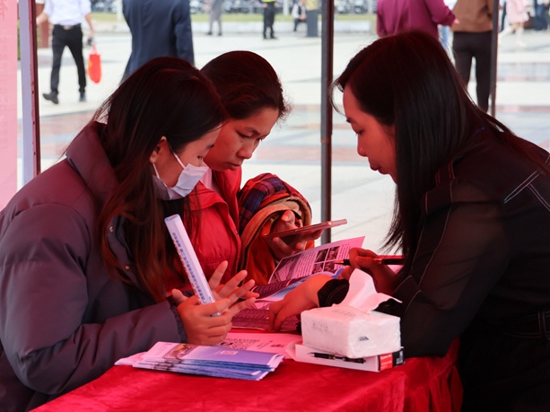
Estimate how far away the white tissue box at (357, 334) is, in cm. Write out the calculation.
Edge pixels: (301, 322), (400, 341)
True size ≈ 17.4 cm
Apparent size = √((400 - 301)² + (341 - 322)²) = 101 px
Focal length ≈ 900 px
Distance = focal length × true size / apparent size = 900 × 17.4 / 101 = 155.0 cm
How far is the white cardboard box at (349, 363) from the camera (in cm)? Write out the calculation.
Edge pixels: (294, 355), (404, 361)
True size ≈ 19.2 cm
Apparent size = √((404 - 294)² + (361 - 355)²) = 110 px
Distance = focal length × true size / apparent size = 900 × 19.2 / 110 = 157.1 cm
